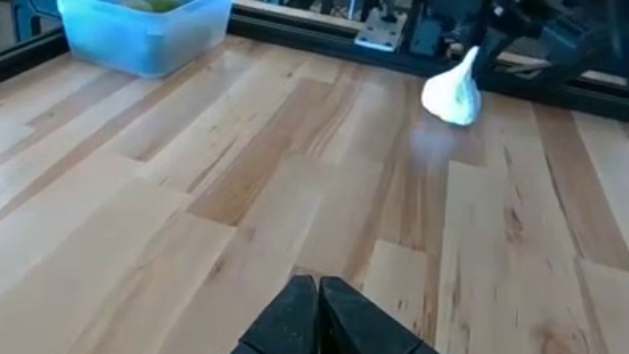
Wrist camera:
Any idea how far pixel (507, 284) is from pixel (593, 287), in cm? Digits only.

5.9

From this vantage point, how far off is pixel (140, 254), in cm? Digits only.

29.8

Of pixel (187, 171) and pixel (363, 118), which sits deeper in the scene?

pixel (363, 118)

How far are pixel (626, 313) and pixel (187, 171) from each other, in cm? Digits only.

30.5

